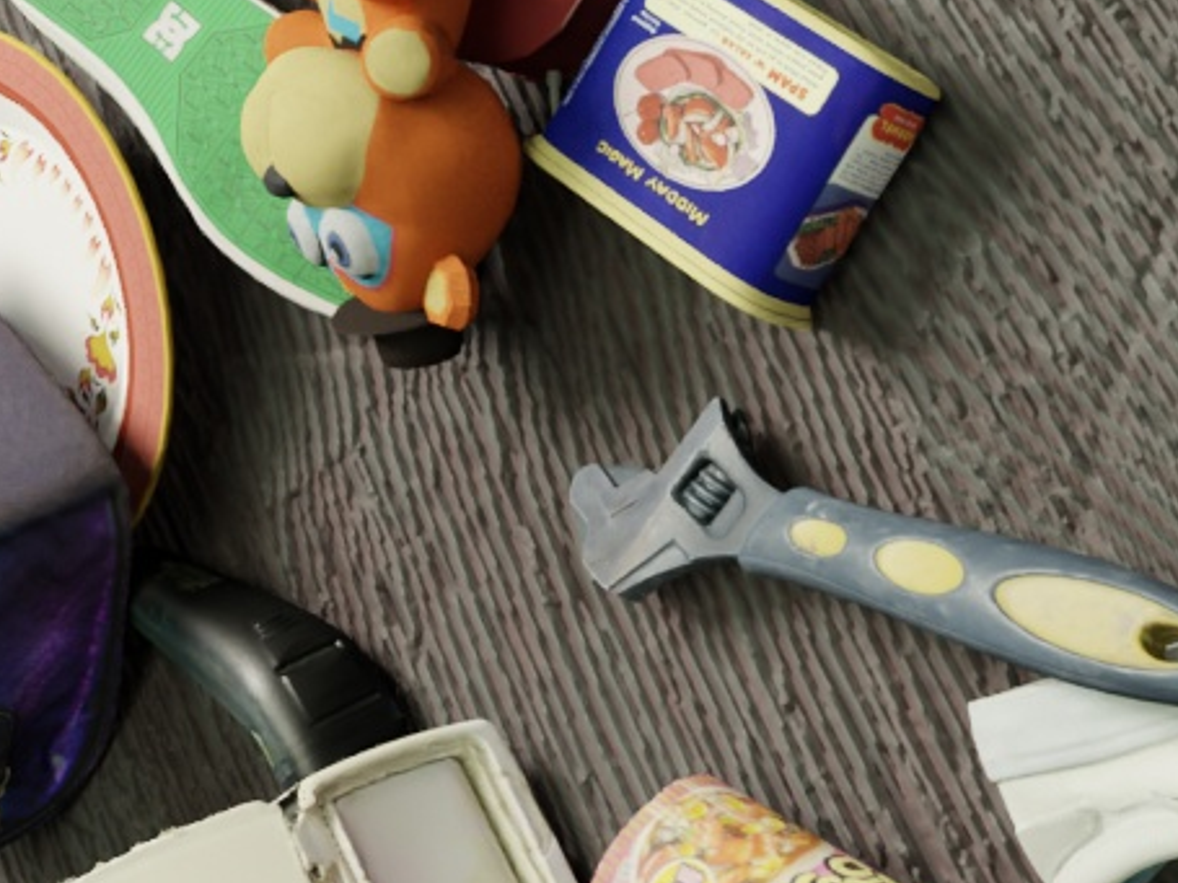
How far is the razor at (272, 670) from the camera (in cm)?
89.7
